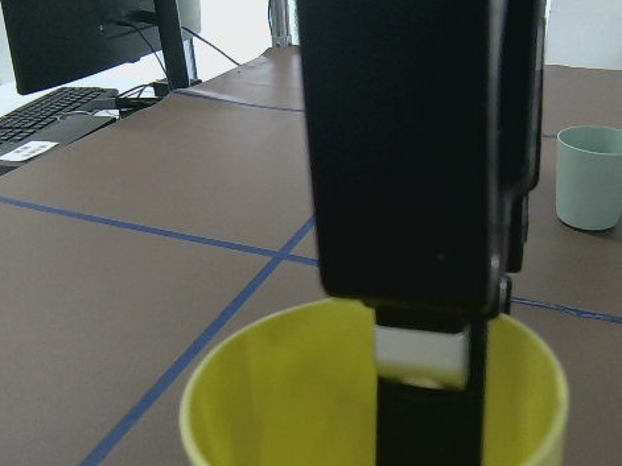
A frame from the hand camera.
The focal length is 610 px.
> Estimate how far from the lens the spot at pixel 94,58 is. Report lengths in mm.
1014 millimeters
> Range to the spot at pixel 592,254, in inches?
21 inches
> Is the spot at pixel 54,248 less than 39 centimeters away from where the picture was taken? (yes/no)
No
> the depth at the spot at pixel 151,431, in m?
0.38 meters
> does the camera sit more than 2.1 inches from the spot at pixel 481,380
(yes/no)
Yes
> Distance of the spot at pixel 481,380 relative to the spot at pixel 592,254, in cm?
47 centimeters
